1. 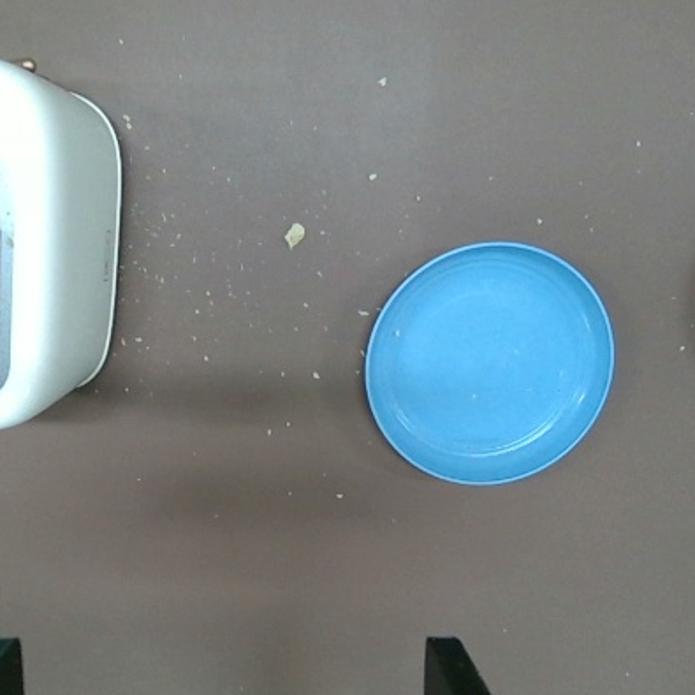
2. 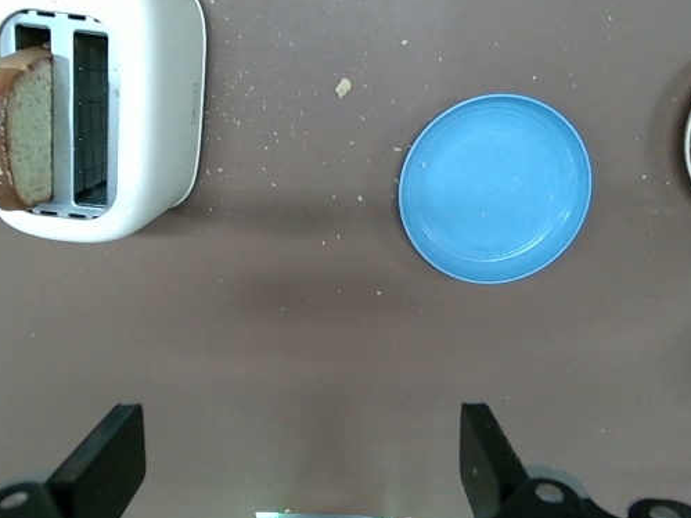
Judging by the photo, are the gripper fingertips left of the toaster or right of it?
right

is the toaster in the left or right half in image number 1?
left

